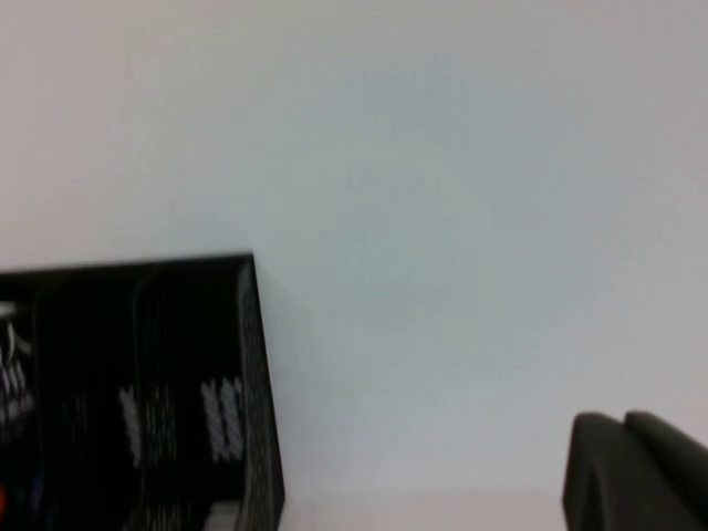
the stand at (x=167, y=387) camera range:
61.4 centimetres
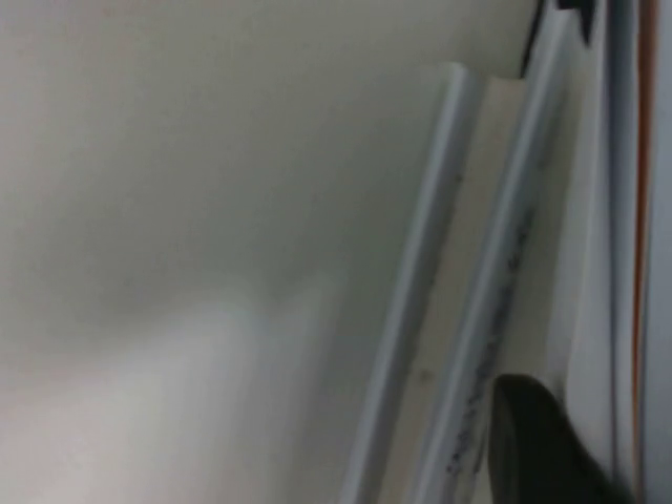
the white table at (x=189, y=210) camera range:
12.0 centimetres
